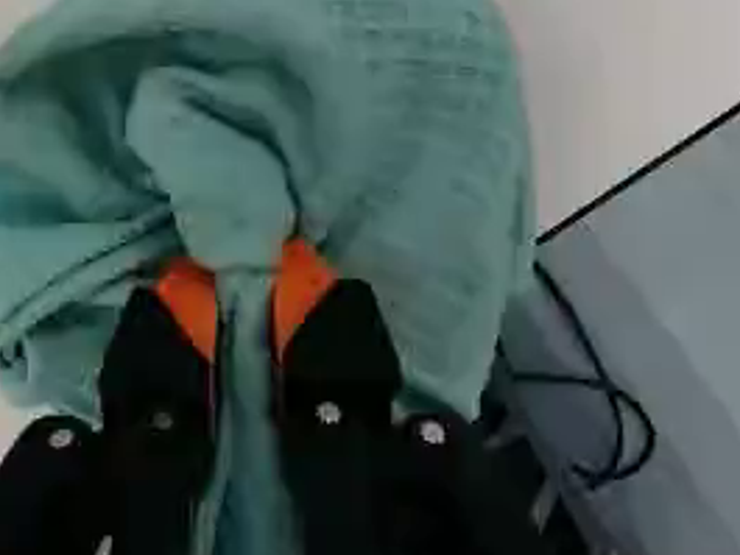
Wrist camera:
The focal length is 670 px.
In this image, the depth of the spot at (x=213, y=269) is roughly 5.2 in.
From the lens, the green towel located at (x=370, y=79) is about 5.7 in away.
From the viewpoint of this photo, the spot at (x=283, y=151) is 5.5 in away.
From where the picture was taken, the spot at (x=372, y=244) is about 6.1 in away.
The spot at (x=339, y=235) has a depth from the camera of 6.0 in.
